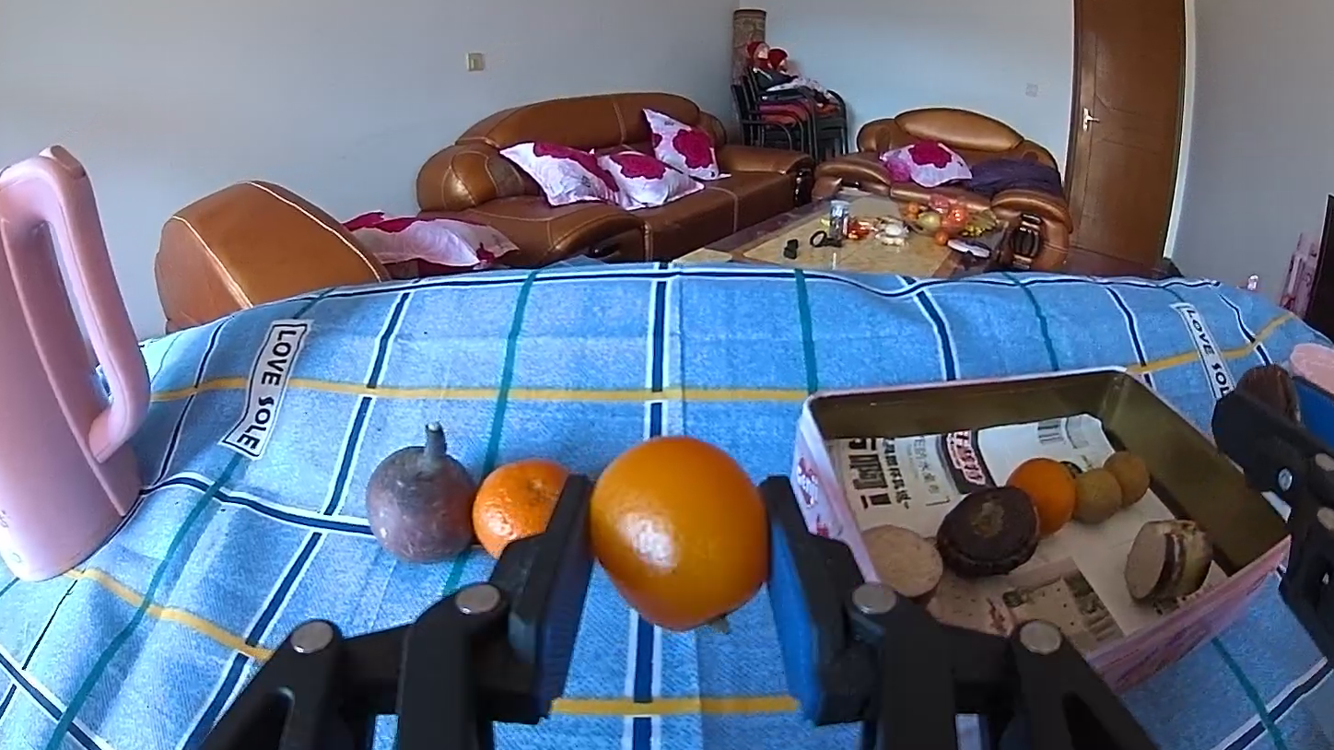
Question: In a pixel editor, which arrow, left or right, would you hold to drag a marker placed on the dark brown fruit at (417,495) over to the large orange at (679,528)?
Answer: Right

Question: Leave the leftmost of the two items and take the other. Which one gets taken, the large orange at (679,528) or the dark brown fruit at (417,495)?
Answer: The large orange

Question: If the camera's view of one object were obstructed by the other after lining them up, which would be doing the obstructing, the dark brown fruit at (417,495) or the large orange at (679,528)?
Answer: The large orange

